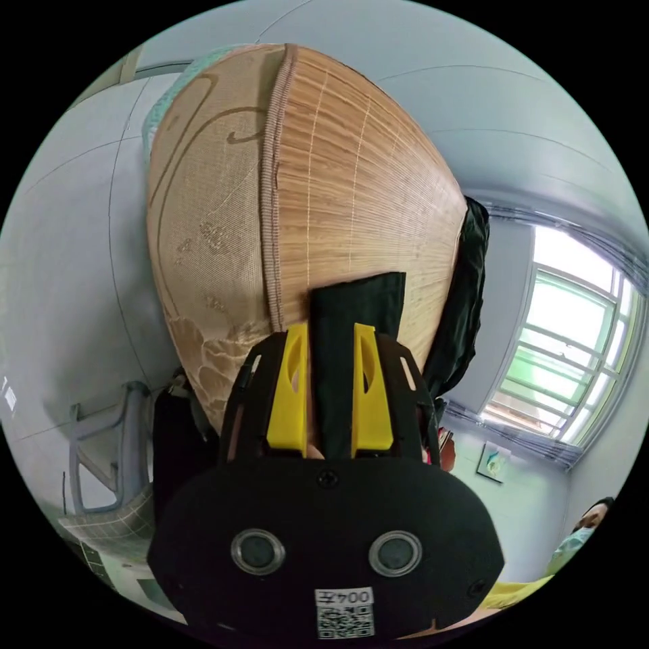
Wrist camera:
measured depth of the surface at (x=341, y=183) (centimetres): 17.8
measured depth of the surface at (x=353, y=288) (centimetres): 24.2
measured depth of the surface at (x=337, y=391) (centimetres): 28.5
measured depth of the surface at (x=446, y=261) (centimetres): 58.0
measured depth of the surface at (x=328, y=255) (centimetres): 20.8
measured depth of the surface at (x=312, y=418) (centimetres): 28.4
